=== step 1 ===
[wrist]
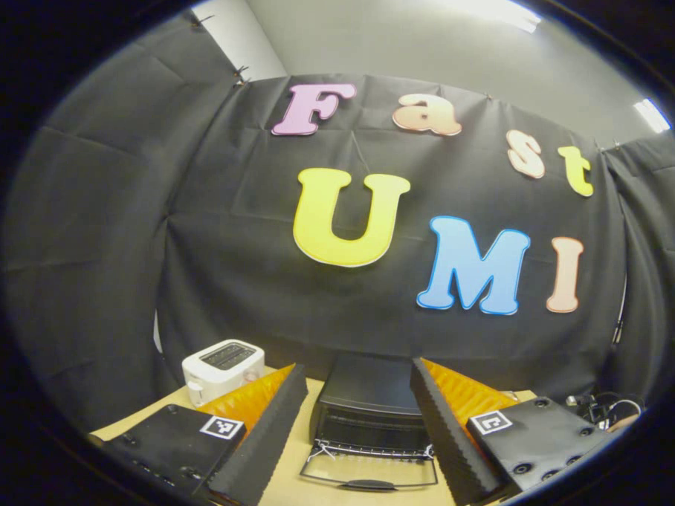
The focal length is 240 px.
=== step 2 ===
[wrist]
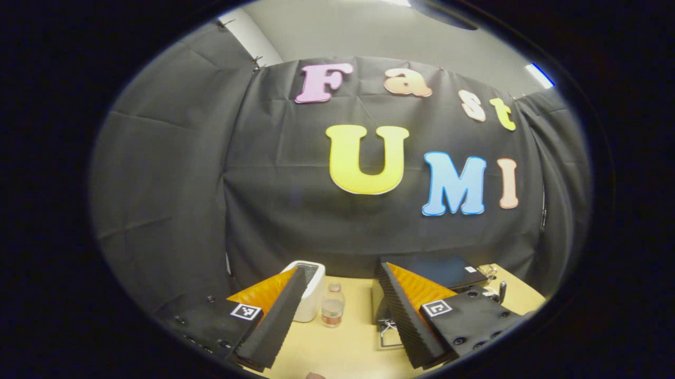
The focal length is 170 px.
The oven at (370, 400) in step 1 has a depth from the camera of 14.7 inches.
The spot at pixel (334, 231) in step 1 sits 28.8 inches from the camera.
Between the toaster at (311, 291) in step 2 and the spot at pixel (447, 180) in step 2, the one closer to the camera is the toaster at (311, 291) in step 2.
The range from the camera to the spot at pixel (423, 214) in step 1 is 27.0 inches.
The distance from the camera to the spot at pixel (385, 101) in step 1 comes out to 28.4 inches.
